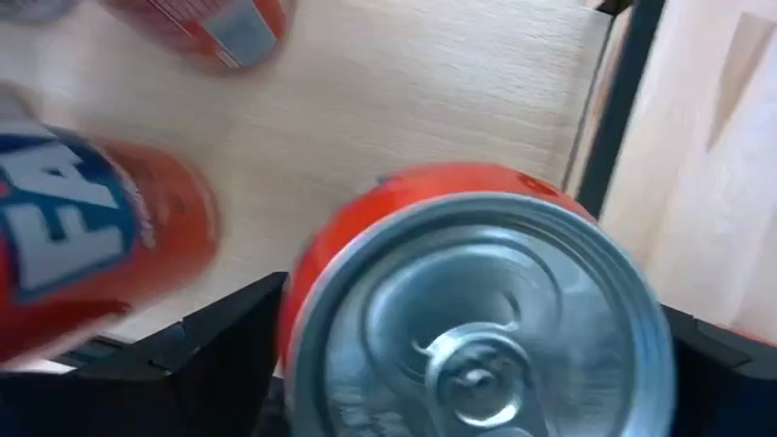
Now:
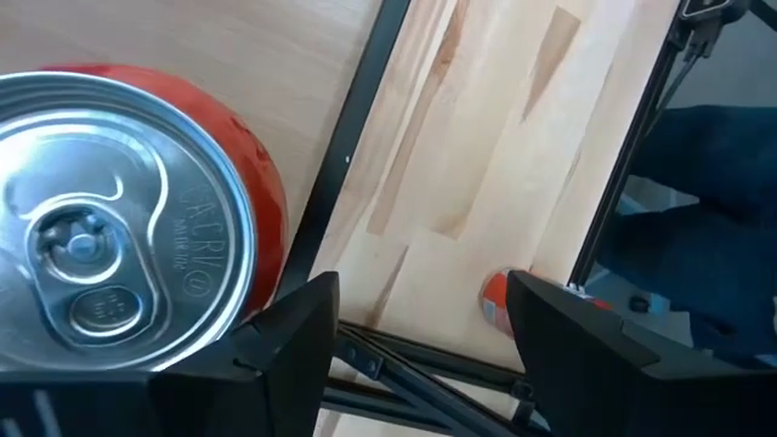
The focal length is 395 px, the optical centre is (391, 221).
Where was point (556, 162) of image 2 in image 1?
[755, 198]
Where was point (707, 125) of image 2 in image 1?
out of view
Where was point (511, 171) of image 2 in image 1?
[696, 215]
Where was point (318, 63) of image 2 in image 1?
[518, 156]
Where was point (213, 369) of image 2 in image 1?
on the gripper
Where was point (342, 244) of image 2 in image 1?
hidden
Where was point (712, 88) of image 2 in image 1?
out of view
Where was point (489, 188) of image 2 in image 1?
[670, 237]
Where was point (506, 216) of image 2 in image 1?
[694, 267]
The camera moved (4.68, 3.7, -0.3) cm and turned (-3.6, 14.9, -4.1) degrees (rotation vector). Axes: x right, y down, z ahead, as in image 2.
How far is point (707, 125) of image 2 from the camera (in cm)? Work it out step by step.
In image 1: out of view, so can't triangulate
Depth by eye ≈ 77.0 cm
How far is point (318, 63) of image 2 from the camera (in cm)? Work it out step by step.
In image 1: (518, 156)
Lens distortion: small
Without the rotation = (518, 156) rotated by (3.6, -14.9, 4.1) degrees = (417, 139)
Disparity in x = 417 - 318 = 99 px
Pixels from centre = 417 - 391 = 26 px
Depth = (focal length · move right - pixels from centre · move ahead) / disparity = (395 · 4.68 - 26 · (-0.3)) / 99 = (1848.6 - (-7.8)) / 99 = 1856.4 / 99 = 18.8 cm
